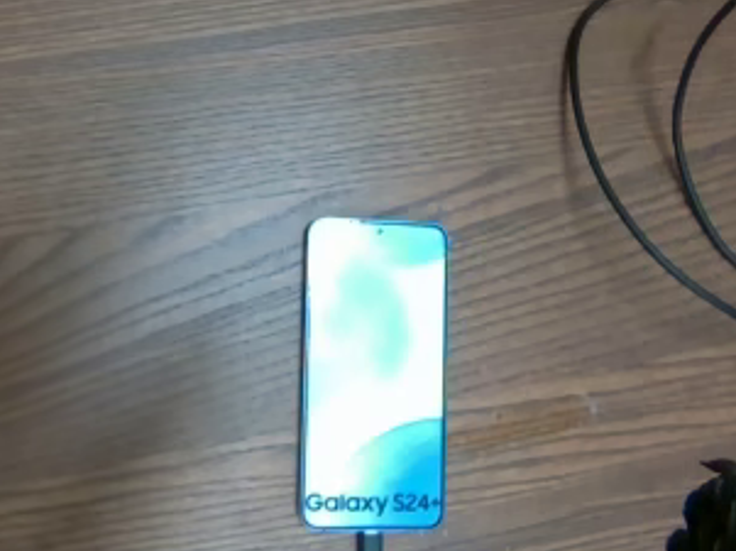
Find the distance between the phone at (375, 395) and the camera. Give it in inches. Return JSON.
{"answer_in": 16.2}
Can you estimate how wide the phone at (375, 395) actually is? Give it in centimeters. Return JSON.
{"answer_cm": 7.4}
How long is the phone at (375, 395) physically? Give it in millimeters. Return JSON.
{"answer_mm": 157}
